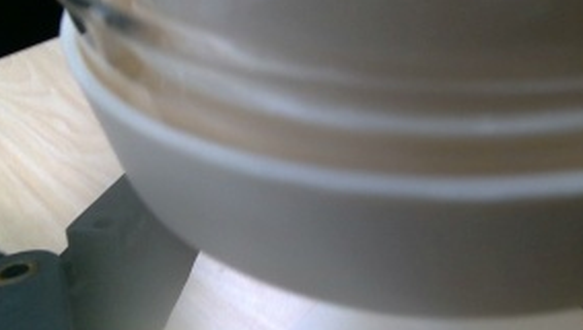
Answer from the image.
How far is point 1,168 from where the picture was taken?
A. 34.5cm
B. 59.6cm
A. 34.5cm

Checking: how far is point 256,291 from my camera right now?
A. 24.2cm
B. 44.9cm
A. 24.2cm

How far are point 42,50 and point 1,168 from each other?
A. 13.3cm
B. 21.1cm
B. 21.1cm

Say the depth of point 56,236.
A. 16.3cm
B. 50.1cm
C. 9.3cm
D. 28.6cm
D. 28.6cm

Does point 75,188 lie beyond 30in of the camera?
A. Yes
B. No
B. No

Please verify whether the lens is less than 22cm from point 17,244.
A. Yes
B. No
B. No

